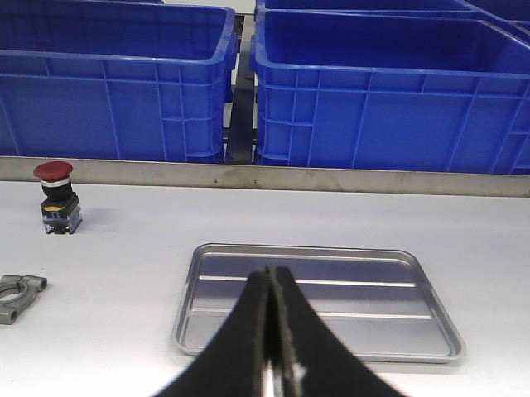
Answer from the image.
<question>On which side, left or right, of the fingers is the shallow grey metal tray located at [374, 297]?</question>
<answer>Right</answer>
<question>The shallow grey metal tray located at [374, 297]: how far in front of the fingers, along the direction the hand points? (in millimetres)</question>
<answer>231 mm</answer>
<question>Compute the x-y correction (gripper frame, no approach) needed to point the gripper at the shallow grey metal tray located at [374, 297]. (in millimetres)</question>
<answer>Right 102 mm, then down 162 mm</answer>
